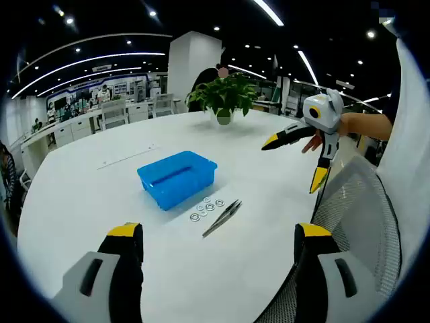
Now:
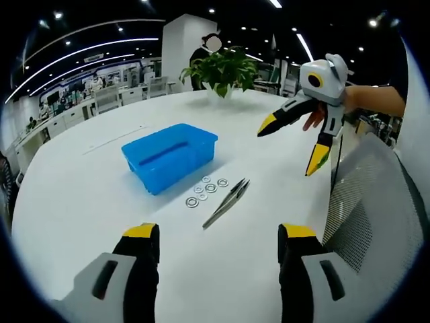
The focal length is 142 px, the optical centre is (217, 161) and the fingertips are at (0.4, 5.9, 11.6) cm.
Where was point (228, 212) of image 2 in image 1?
[223, 226]
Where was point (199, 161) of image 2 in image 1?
[201, 185]
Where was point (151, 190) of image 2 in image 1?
[162, 206]
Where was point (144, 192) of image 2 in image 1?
[156, 208]
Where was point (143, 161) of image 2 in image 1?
[154, 182]
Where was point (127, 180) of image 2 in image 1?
[140, 197]
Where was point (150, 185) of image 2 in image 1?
[162, 202]
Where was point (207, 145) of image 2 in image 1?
[209, 172]
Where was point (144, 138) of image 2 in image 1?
[156, 162]
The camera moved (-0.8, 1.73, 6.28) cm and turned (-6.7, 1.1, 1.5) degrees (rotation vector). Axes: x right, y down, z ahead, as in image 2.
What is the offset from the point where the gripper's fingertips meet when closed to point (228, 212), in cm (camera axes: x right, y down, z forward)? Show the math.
Match in image 1: (223, 226)
Lens distortion: small
Corrected for the turn = (223, 226) rotated by (6.7, -1.1, -1.5) degrees = (221, 207)
Parallax in x = 221 − 228 = -7 px, too small to triangulate
Depth ≈ 20.0 cm
Right of the camera ≈ 1.6 cm
Down from the camera ≈ 7.5 cm
From the fingertips = (right, down, depth) − fingertips = (1.6, 7.5, 20.0) − (0.4, 5.9, 11.6) = (1.2, 1.6, 8.4) cm
Between the fingers? no
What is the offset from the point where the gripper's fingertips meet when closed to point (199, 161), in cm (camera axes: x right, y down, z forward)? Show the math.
Match in image 1: (201, 185)
Lens distortion: small
Corrected for the turn = (201, 185) rotated by (6.7, -1.1, -1.5) degrees = (199, 169)
Parallax in y = 169 − 161 = 8 px, too small to triangulate
Depth ≈ 27.3 cm
Right of the camera = (x − centre x) × depth ÷ focal length = (199 − 217) × 27.3 ÷ 142 = -3.5 cm
Down from the camera = (y − centre y) × depth ÷ focal length = (161 − 161) × 27.3 ÷ 142 = 0.0 cm
From the fingertips = (right, down, depth) − fingertips = (-3.5, 0.0, 27.3) − (0.4, 5.9, 11.6) = (-3.9, -5.9, 15.7) cm
Between the fingers? no
